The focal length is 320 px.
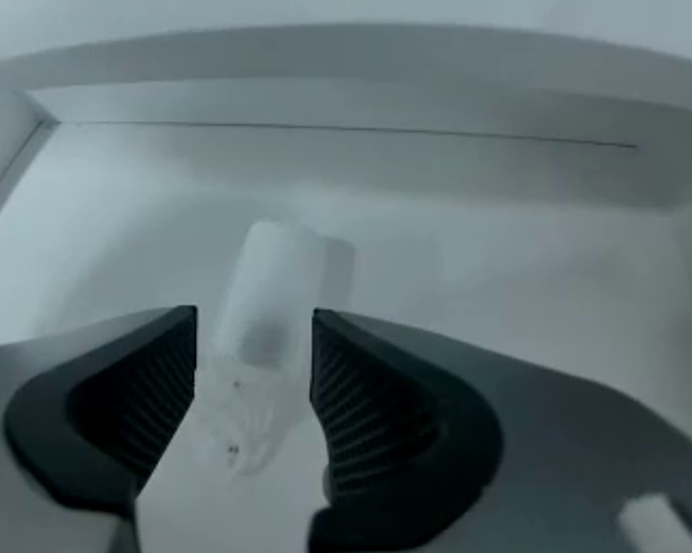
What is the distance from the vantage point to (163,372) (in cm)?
8.5

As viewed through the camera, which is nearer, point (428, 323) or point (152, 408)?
point (152, 408)

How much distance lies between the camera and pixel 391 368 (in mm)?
78

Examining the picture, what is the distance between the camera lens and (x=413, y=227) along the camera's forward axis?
0.584 feet

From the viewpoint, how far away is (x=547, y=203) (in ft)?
0.605

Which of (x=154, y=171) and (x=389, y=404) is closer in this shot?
(x=389, y=404)

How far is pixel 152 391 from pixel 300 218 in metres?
0.120

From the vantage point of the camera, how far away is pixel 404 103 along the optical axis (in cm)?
17.4

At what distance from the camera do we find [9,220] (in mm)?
165

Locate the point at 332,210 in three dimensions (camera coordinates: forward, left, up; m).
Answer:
(0.179, 0.007, 0.036)

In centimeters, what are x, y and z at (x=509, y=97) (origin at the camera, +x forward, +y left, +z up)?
(16.6, -10.1, 9.5)

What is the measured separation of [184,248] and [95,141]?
0.139 meters

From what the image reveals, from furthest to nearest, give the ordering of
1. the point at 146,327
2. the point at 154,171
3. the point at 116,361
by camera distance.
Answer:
the point at 154,171 > the point at 146,327 > the point at 116,361

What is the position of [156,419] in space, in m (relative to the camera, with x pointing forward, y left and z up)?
(0.083, 0.049, -0.043)

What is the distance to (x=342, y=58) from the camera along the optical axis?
0.057 meters

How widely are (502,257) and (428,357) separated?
0.115 meters

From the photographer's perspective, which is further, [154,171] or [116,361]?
[154,171]

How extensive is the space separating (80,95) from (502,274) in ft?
1.027

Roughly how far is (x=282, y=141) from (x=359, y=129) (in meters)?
0.052

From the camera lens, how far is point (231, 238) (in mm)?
173

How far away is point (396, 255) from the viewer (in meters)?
0.173

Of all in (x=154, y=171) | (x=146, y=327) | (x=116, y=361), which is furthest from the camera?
(x=154, y=171)

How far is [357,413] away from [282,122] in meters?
0.175
